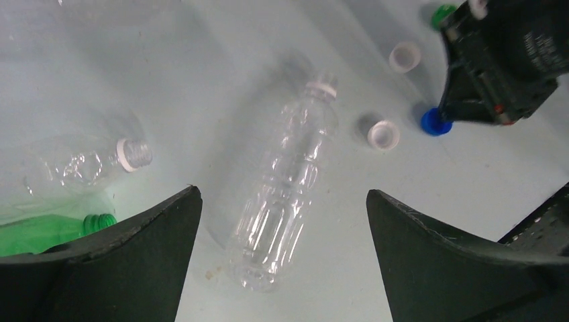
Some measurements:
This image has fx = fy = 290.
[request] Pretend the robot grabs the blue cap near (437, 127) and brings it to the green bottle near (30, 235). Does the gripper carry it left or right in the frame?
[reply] Left
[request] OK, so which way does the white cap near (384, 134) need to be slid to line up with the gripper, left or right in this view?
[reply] Left
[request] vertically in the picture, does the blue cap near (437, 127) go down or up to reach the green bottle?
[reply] Down
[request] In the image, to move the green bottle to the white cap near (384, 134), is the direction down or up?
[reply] Up
